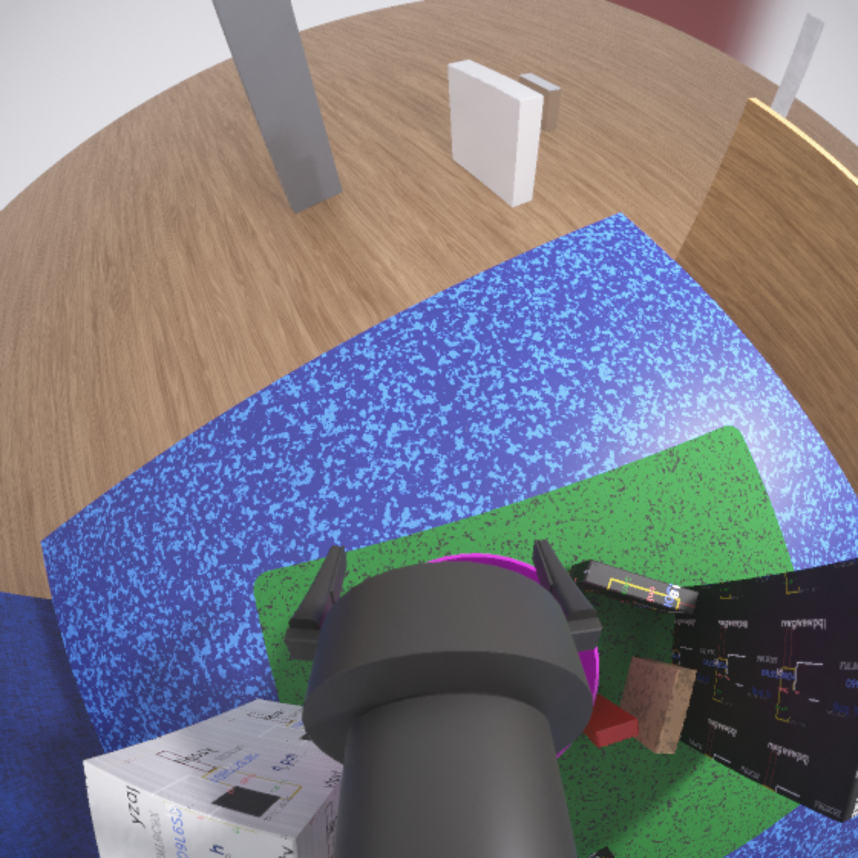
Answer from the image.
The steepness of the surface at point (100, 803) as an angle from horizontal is 0°.
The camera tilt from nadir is 22°.
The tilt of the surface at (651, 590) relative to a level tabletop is 0°.
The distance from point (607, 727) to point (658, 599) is 73 millimeters.
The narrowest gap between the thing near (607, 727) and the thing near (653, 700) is 12 millimeters.
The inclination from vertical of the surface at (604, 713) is 0°.
